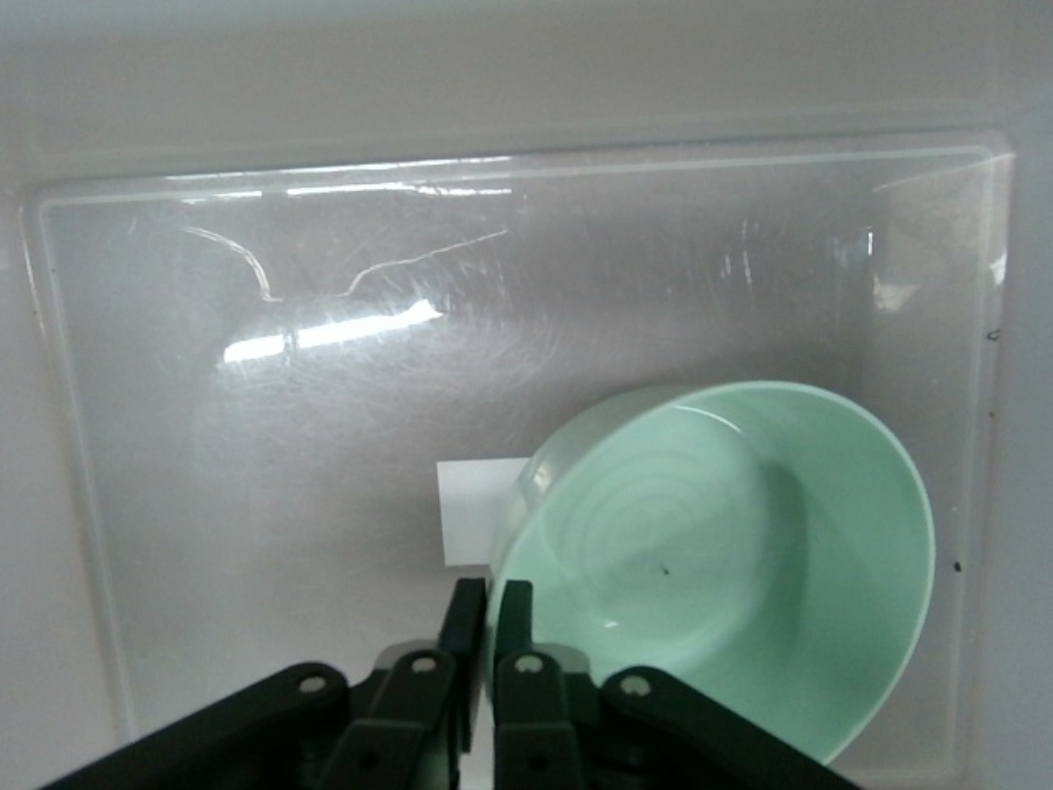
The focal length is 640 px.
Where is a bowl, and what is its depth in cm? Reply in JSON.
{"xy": [729, 535], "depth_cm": 19.5}
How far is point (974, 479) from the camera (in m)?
0.198
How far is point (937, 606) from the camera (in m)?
0.205
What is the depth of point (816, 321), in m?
0.191
